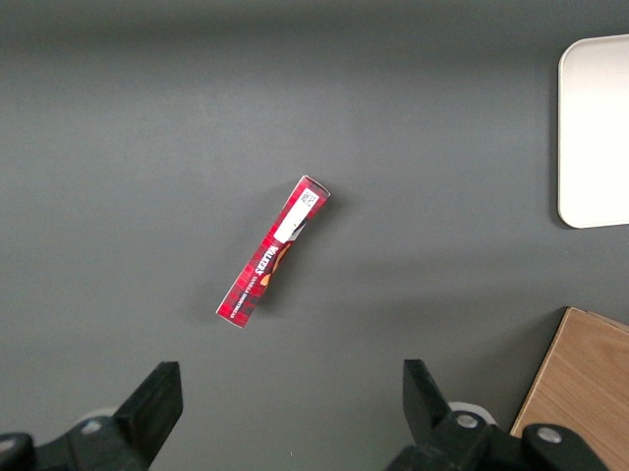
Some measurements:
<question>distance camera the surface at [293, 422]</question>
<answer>61.3 cm.</answer>
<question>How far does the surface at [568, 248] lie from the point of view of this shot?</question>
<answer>Approximately 57.7 cm.</answer>
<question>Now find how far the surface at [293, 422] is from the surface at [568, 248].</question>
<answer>Straight line: 50.8 cm.</answer>
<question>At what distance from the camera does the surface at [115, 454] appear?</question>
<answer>Roughly 8.8 cm from the viewpoint.</answer>
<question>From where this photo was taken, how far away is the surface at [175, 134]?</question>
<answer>The camera is 54.0 cm from the surface at [175, 134].</answer>
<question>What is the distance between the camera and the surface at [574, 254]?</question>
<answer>Roughly 57.8 cm from the viewpoint.</answer>
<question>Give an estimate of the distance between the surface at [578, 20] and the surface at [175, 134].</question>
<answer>Somewhere around 58.5 cm.</answer>
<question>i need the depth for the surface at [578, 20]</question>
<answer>Around 52.8 cm.</answer>
